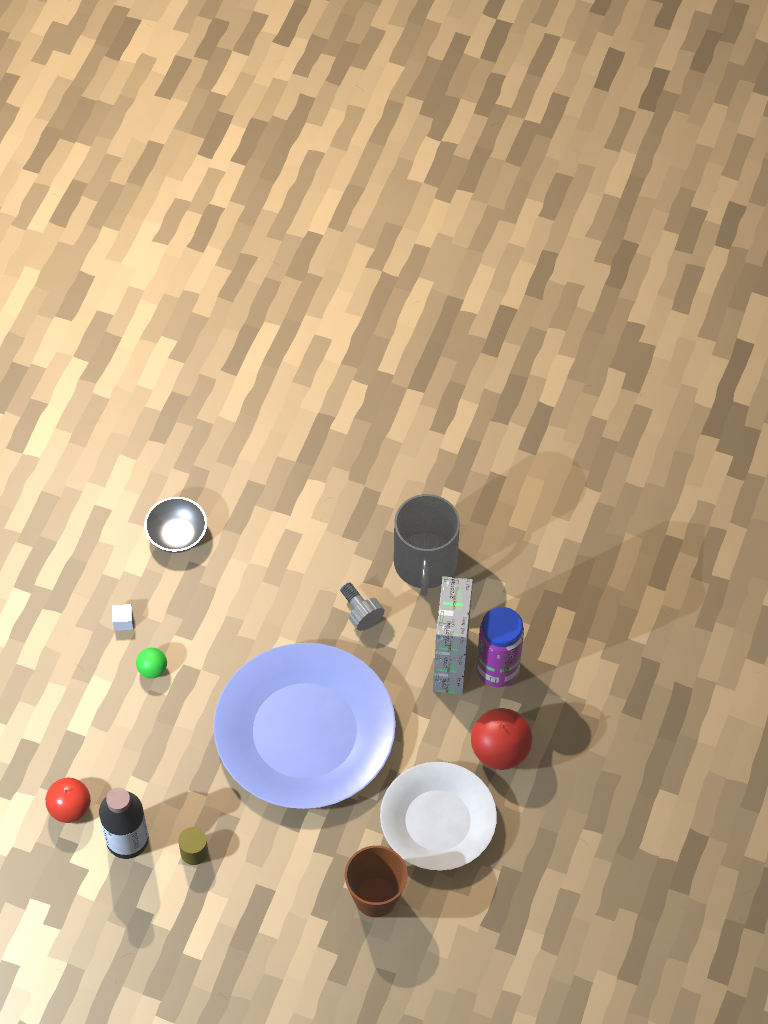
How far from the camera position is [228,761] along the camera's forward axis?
322.4 centimetres

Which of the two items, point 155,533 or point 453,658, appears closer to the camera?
point 453,658

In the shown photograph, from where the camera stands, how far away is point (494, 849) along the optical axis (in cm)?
318.7

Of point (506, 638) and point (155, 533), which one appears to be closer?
point (506, 638)

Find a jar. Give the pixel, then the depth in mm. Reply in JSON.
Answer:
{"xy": [500, 647], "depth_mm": 3200}

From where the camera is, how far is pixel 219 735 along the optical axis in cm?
324.2

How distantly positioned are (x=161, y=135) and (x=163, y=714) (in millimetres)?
1006

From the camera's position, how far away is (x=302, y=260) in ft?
12.013

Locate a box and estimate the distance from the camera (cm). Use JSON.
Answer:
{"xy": [452, 634], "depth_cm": 315.0}

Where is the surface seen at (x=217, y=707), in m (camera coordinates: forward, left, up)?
(3.261, 0.227, -0.267)

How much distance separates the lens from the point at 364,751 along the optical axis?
3.246 metres

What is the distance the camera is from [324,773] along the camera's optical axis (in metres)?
3.235

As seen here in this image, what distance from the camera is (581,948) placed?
3.119 metres

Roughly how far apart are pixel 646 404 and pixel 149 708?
34.13 inches

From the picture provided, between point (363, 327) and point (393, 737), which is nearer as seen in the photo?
point (393, 737)

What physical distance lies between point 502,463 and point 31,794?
83.2 cm

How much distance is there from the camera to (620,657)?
3.329 meters

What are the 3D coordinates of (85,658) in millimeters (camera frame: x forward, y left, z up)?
(3323, 415, -204)

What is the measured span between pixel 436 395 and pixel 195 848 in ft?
2.635
